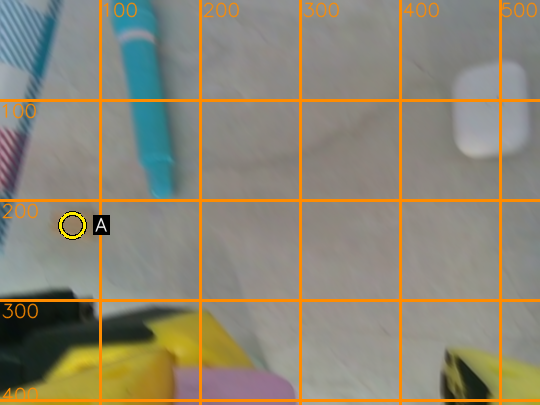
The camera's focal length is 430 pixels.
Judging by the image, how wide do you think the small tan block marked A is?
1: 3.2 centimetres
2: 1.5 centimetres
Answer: 1
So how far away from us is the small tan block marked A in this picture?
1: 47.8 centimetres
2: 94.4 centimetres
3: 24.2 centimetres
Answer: 1
